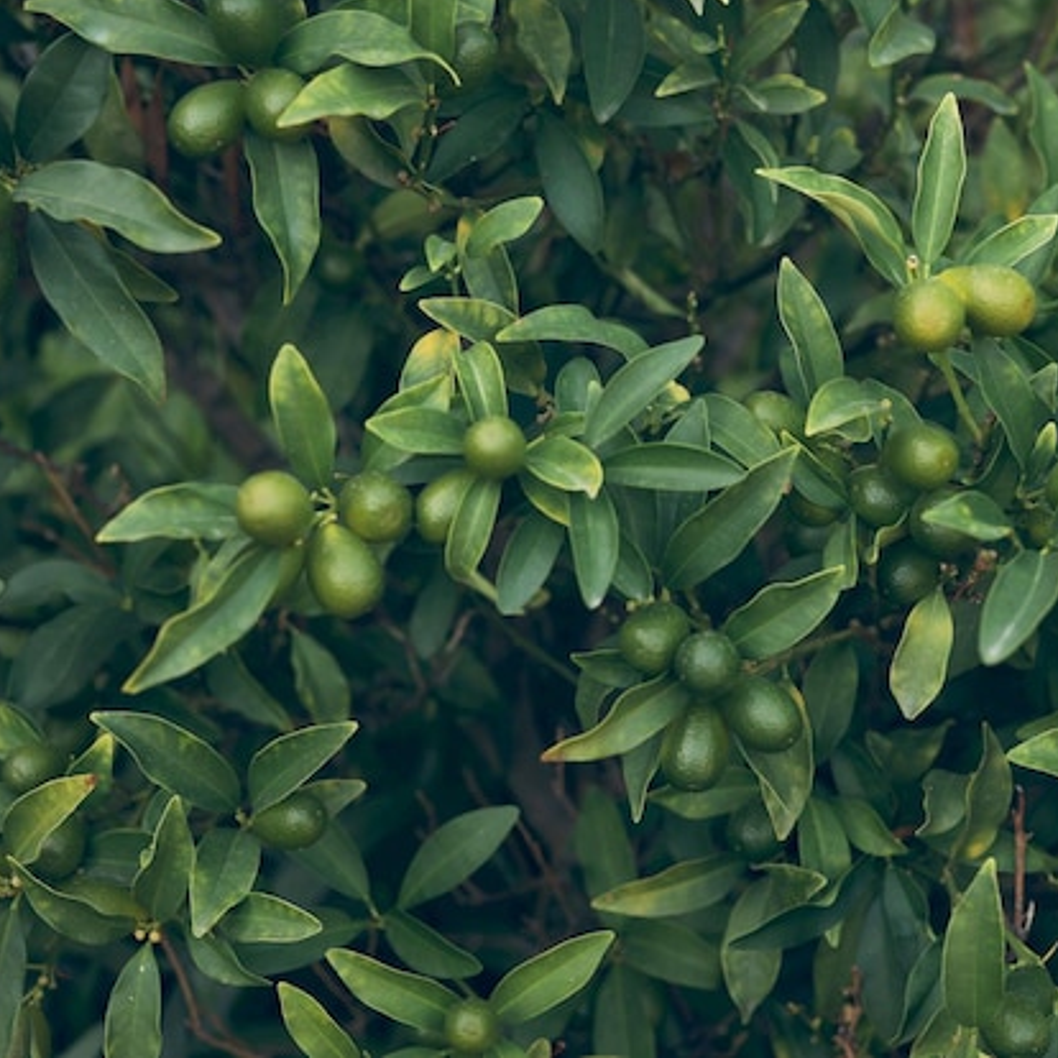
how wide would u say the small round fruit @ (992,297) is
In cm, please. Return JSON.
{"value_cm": 2.1}
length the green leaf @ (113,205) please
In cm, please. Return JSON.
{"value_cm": 6.1}
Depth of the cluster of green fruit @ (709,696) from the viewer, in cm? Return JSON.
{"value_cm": 81.9}
